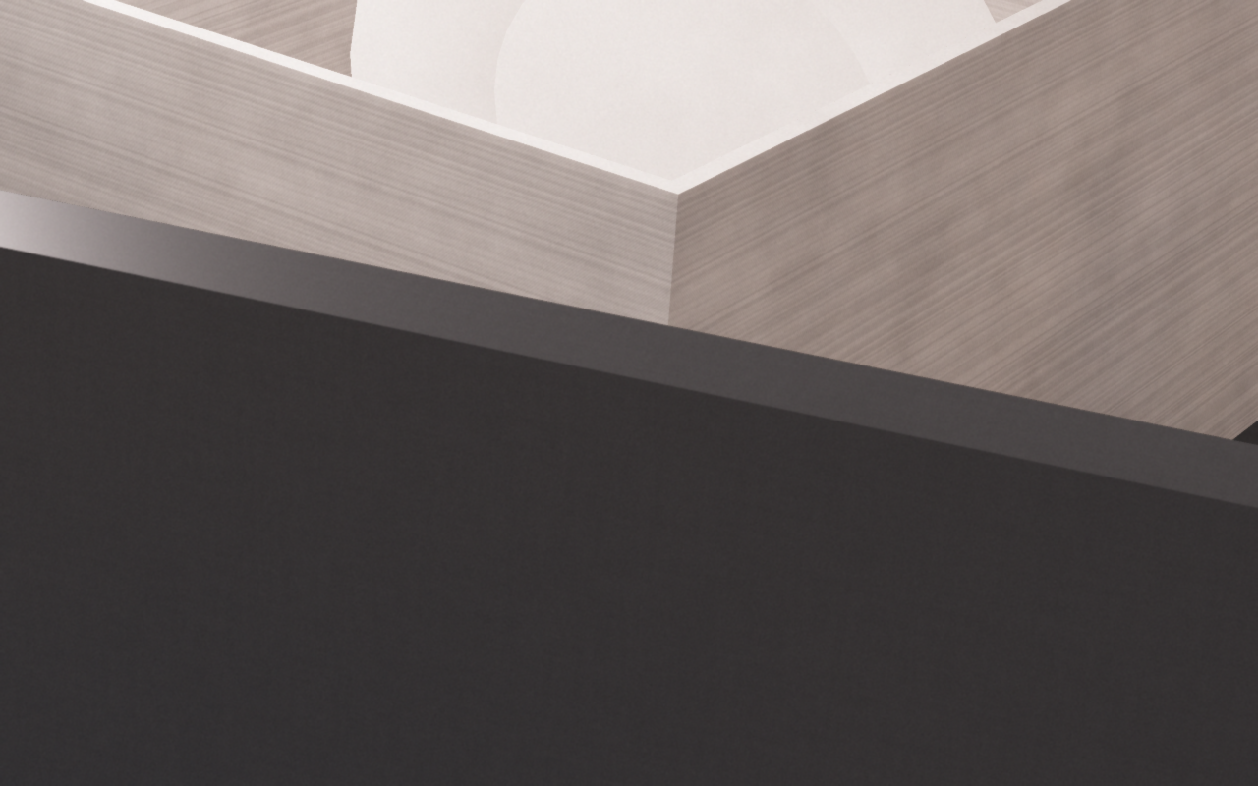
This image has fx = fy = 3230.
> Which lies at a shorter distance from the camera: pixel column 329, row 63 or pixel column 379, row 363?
Looks like pixel column 379, row 363.
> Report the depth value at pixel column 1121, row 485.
45.8 centimeters.
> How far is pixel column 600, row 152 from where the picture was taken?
108.5 centimeters or so.
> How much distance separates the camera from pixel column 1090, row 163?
Close to 102.9 centimeters.
